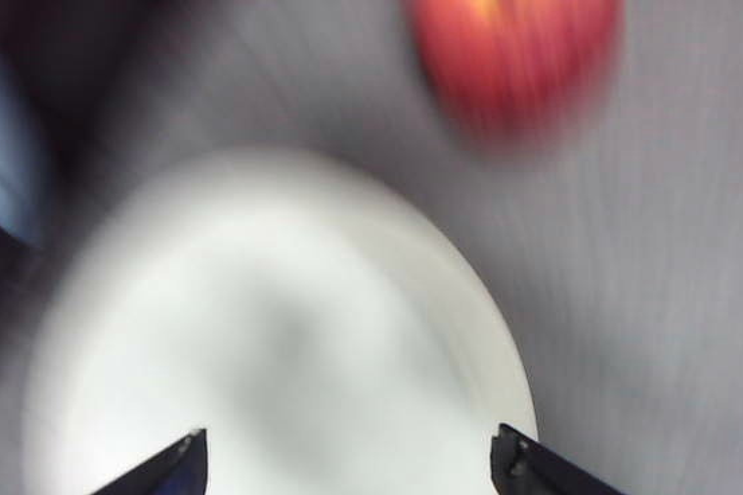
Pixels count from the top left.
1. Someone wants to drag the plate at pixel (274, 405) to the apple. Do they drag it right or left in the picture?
right
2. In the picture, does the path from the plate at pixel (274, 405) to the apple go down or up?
up
